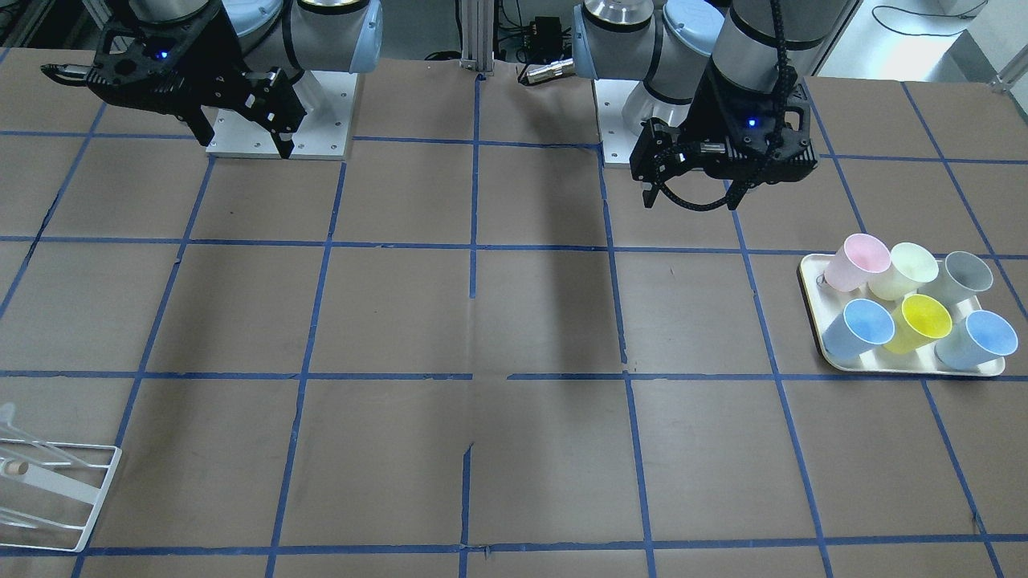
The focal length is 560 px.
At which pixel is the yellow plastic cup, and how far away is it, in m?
(919, 319), 0.890 m
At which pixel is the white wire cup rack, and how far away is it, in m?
(51, 494), 0.735 m
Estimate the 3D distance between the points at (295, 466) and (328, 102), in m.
0.69
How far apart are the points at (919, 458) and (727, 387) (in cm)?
28.9
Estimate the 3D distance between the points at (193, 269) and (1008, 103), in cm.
167.1
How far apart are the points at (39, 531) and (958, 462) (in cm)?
126.6
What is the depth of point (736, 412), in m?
0.84
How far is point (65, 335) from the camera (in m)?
0.85
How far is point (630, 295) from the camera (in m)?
0.94
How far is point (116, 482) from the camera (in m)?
0.75
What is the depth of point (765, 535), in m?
0.76
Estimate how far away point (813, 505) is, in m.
0.78
